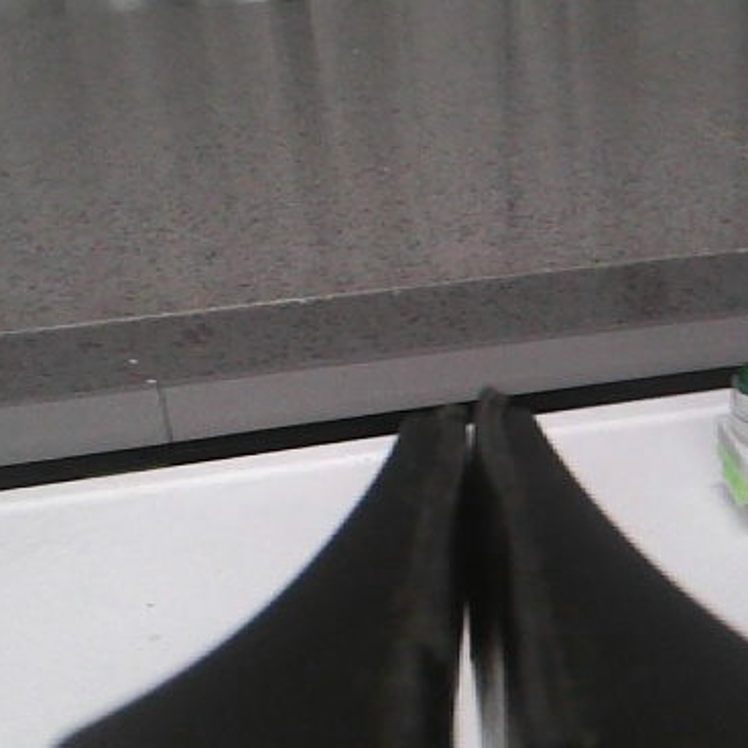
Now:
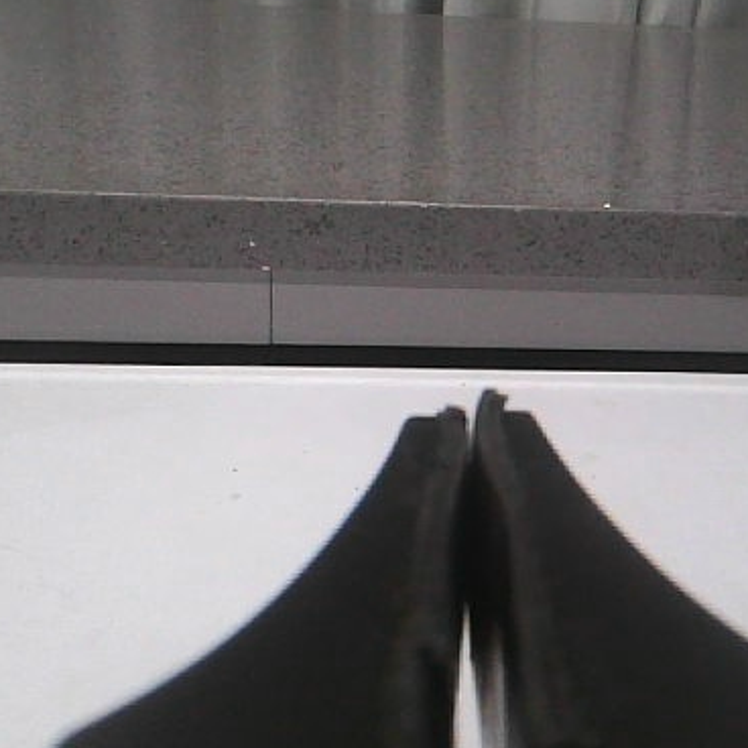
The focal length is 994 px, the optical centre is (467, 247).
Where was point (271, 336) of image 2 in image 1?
[165, 437]
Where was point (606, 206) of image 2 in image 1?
[482, 273]
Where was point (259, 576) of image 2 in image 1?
hidden
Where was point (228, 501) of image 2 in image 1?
[144, 646]
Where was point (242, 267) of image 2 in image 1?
[126, 383]
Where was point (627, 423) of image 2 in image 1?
hidden
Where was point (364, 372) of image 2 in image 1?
[267, 461]
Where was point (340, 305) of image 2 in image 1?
[233, 399]
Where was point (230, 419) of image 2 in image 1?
[137, 543]
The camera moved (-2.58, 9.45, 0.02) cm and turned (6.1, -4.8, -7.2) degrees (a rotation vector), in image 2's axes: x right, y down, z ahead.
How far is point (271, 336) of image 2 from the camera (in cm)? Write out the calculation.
Match in image 1: (165, 437)
Lens distortion: small
Corrected for the turn = (165, 437) rotated by (-6.1, 4.8, 7.2) degrees = (220, 509)
Parallax in y = 509 - 336 = 173 px
Pixels from centre = 509 - 247 = 262 px
Depth = (focal length * move down - pixels from centre * move ahead) / parallax = (994 * 9.45 - 262 * 0.02) / 173 = (9393.3 - 5.24) / 173 = 9388.06 / 173 = 54.3 cm
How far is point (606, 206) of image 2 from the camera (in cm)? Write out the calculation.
Match in image 1: (482, 273)
Lens distortion: small
Corrected for the turn = (482, 273) rotated by (-6.1, 4.8, 7.2) degrees = (556, 387)
Parallax in y = 387 - 206 = 181 px
Pixels from centre = 387 - 247 = 140 px
Depth = (focal length * move down - pixels from centre * move ahead) / parallax = (994 * 9.45 - 140 * 0.02) / 181 = (9393.3 - 2.8) / 181 = 9390.5 / 181 = 51.9 cm
